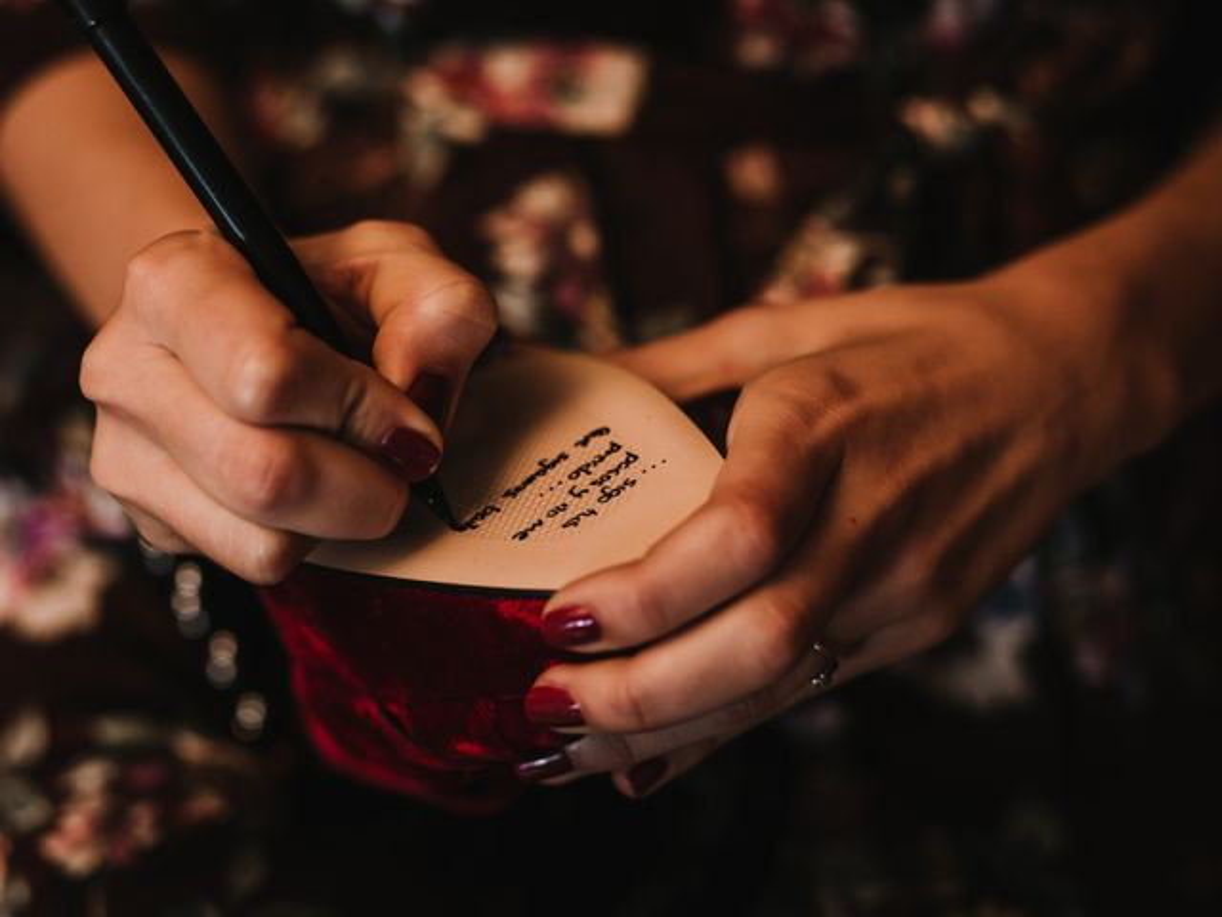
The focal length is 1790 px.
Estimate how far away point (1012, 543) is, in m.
0.489
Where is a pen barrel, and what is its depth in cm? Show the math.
Location: (205, 167)
Edges: (79, 2), (338, 350)
Size in pixels = √((338 - 79)² + (350 - 2)²) = 434 px
Actual size ≈ 9.5 cm
Distance from the camera = focal length · actual size / size in pixels = 1790 · 9.5 / 434 = 39.2 cm
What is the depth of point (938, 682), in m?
0.582
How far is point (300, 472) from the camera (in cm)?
37.9
